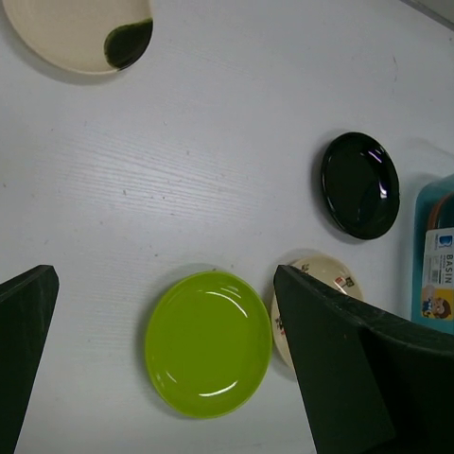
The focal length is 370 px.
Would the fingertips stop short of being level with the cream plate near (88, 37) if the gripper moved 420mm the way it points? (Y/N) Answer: N
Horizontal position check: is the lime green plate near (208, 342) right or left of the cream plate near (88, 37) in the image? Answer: Right
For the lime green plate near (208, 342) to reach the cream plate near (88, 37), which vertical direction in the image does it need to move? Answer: Up
